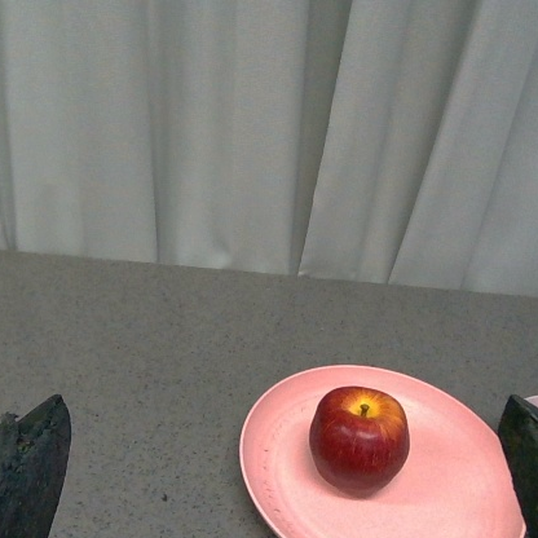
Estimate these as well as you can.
Find the distance between the apple and the camera. Measure in cm.
37.5 cm
Is the plate at (444, 527) leftwards compared to the claw? Return a boolean.
false
Is it a move to the right to line the TCP up with the apple? Return a boolean.
true
which way in the cam pic up or down so the jaws face the plate at (444, 527)
down
In this camera frame, is the apple above or below where the gripper is pointing, i.e. should it move up or down?
down
Is the plate at (444, 527) beyond where the jaws end up after a 8 cm advance along their pointing direction? Return a boolean.
true
